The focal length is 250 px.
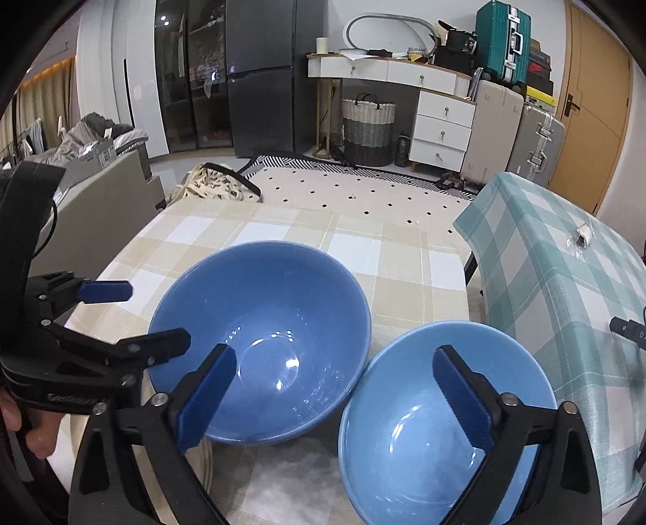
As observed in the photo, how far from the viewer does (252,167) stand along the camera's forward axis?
4.699 ft

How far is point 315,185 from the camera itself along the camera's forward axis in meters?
1.249

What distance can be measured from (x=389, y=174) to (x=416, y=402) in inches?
57.45

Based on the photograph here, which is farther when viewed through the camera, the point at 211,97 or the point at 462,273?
the point at 211,97

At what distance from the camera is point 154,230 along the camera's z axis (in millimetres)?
390

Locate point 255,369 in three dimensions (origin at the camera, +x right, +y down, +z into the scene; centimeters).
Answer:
(-7.4, 8.5, 21.2)

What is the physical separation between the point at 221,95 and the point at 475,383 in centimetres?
205.0

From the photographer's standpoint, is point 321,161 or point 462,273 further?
point 321,161

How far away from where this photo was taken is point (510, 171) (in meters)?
1.184

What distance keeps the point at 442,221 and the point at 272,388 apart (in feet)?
3.637

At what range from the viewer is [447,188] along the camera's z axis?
1354 mm

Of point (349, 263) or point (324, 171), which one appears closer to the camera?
point (349, 263)

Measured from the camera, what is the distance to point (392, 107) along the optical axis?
1212 mm

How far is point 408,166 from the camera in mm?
1531

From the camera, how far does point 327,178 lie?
1318mm

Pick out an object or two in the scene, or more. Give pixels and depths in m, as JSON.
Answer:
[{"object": "lighter blue bowl", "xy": [436, 420], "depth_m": 0.177}]

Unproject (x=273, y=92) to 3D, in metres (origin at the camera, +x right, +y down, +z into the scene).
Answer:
(-0.380, -1.169, 1.189)

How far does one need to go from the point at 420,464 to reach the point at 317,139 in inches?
75.65
